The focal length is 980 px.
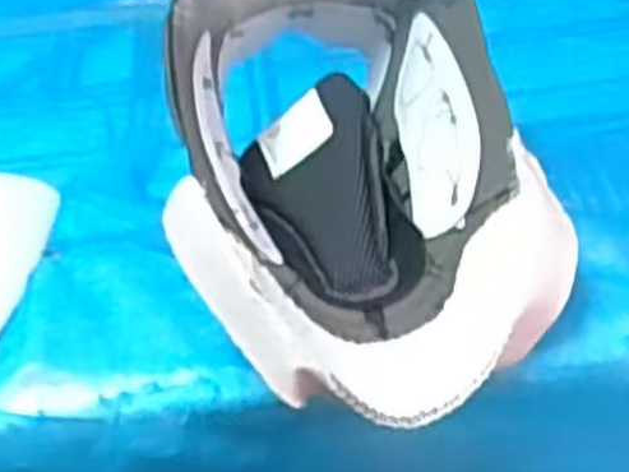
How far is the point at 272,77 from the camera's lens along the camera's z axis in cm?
74.5

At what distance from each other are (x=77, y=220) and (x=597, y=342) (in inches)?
12.42

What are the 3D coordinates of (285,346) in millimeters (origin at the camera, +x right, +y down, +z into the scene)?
(-12, 45, 402)

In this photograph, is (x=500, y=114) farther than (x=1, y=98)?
No

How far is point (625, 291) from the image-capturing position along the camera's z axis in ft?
1.562

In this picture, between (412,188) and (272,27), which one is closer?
(412,188)

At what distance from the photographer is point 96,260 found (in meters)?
0.559

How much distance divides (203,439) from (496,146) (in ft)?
0.644

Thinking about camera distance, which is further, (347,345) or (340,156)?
(340,156)

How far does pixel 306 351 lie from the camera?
404 mm

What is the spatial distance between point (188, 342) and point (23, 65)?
40.0 centimetres

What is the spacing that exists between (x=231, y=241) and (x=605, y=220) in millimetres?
228

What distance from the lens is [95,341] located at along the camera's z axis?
1.620ft

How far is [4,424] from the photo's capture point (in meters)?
0.460

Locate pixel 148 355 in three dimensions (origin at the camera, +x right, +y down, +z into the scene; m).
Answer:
(-0.080, 0.058, 0.482)

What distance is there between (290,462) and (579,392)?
0.145m

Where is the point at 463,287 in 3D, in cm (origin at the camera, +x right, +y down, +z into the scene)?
(6.9, 2.4, 45.4)

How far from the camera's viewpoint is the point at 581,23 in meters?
0.763

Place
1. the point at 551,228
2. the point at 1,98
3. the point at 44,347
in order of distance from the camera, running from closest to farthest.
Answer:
the point at 551,228 < the point at 44,347 < the point at 1,98

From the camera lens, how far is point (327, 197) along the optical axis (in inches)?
20.68

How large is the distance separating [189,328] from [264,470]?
79mm

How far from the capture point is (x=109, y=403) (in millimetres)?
456

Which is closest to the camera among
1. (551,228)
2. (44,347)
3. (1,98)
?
(551,228)
